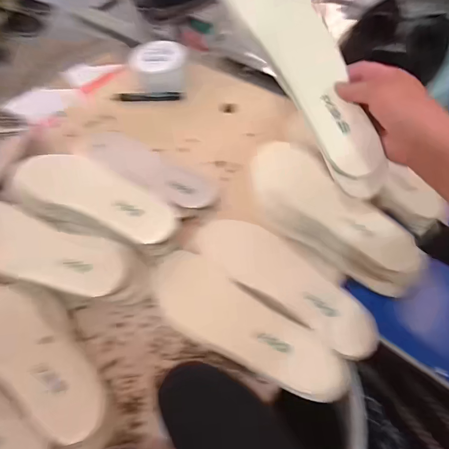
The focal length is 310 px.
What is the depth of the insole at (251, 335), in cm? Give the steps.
Endpoints: (156, 270), (344, 395)
True size ≈ 27.5 cm
Size in pixels = sqrt((344 - 156)^2 + (395 - 270)^2) = 226 px
Depth = focal length * true size / size in pixels = 310 * 27.5 / 226 = 37.7 cm
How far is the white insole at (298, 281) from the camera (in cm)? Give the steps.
Endpoints: (207, 222), (379, 341)
True size ≈ 26.8 cm
Size in pixels = sqrt((379 - 207)^2 + (341 - 222)^2) = 209 px
Depth = focal length * true size / size in pixels = 310 * 26.8 / 209 = 39.8 cm
